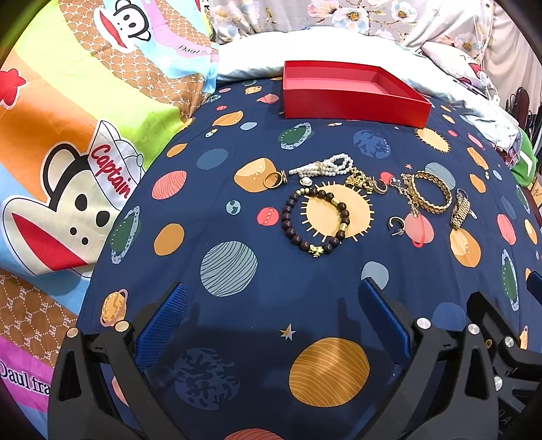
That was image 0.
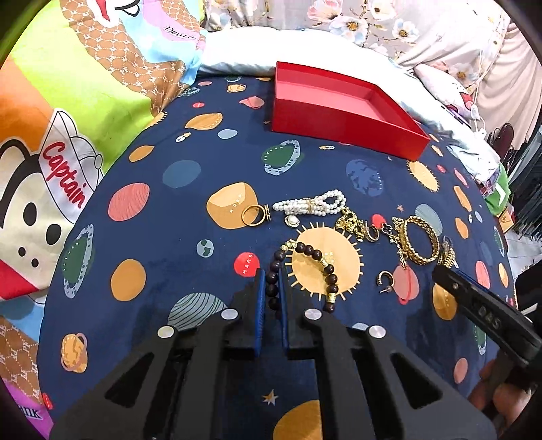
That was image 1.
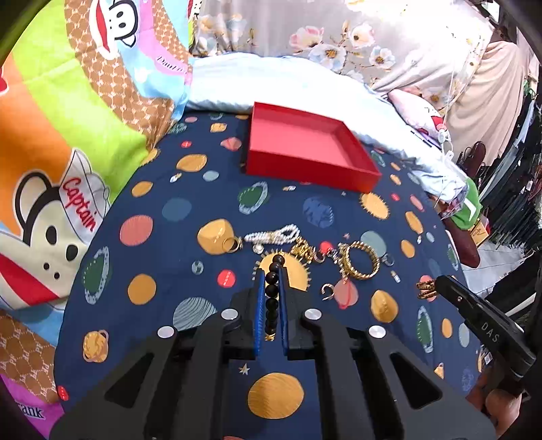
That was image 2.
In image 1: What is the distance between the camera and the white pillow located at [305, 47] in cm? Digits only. 57.1
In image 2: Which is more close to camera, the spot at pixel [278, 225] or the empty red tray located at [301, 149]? spot at pixel [278, 225]
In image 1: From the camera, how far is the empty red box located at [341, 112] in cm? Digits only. 21.9
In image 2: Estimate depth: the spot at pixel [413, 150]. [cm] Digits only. 58.8
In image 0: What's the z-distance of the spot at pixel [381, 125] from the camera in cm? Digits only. 25.8
